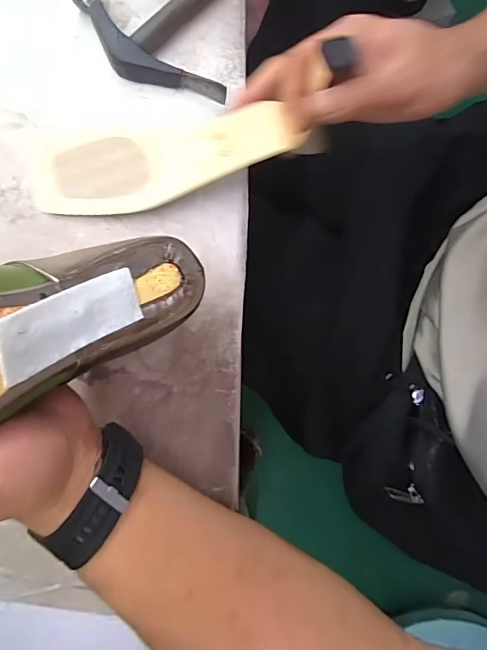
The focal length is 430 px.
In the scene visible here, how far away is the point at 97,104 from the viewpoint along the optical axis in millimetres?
336

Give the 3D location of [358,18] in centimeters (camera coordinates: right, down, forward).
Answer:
(7.6, -20.2, 26.2)

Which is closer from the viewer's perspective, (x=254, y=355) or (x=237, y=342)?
(x=237, y=342)

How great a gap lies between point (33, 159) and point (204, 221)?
6.07 inches

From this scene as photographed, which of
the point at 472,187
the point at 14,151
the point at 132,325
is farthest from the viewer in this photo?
the point at 472,187

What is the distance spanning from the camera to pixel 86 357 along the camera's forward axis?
21.8 centimetres

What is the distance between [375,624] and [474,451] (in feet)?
0.374

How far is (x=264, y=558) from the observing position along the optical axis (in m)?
0.269

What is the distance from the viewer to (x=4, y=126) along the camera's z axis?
1.050ft

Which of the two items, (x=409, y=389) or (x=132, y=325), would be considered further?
(x=409, y=389)

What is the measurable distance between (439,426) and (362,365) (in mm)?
97

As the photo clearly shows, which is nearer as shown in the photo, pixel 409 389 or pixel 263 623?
pixel 263 623

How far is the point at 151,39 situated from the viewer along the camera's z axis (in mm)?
321

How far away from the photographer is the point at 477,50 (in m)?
0.272

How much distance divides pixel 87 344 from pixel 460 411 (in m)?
0.251

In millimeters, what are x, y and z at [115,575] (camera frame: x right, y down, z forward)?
(-65, 118, 234)

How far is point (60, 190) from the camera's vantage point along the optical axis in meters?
0.320

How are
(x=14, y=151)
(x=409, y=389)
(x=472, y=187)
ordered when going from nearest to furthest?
(x=14, y=151) < (x=409, y=389) < (x=472, y=187)

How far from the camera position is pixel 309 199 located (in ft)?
1.696

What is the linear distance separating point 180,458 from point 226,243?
15.8cm

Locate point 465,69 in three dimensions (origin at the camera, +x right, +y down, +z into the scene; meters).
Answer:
(0.139, -0.163, 0.267)

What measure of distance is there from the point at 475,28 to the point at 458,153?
21.1cm

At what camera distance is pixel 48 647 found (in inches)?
11.74
